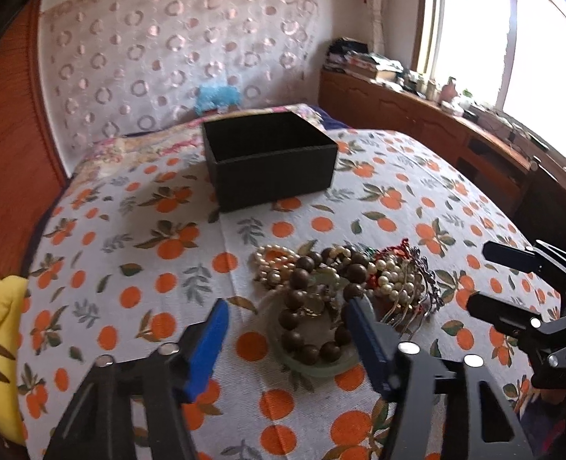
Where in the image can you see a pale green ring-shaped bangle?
(314, 369)

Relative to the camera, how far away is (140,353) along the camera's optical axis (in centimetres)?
12.8

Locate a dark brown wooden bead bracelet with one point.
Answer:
[308,320]

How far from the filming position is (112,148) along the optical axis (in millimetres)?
976

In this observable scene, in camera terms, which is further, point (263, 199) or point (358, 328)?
point (263, 199)

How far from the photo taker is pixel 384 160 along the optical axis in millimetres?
341

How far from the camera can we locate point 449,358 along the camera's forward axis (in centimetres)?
13.0

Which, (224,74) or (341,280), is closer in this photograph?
(341,280)

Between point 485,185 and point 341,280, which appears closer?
point 341,280

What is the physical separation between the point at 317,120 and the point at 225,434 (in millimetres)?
1418

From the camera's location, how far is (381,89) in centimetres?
137.1

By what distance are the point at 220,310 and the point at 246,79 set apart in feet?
7.018

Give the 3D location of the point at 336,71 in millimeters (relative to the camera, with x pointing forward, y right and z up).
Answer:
(1759, 475, 1452)

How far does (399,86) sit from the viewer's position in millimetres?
1354

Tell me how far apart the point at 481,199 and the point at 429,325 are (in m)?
0.293

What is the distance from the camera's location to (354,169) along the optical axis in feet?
1.013

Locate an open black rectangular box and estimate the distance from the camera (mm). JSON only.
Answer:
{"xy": [269, 161], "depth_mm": 212}

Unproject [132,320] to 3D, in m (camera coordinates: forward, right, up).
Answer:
(0.146, -0.117, -0.068)

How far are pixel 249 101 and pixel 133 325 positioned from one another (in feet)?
6.974

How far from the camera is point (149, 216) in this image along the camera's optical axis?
0.227 meters
